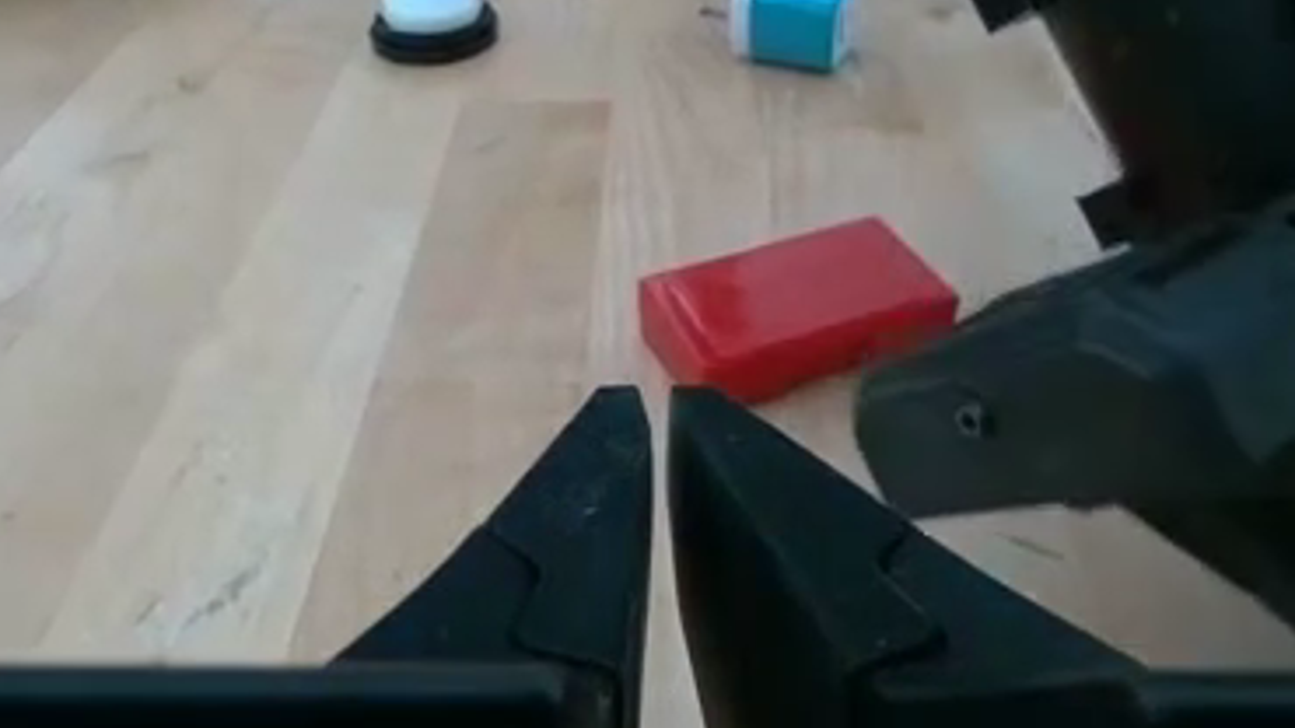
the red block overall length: 64mm
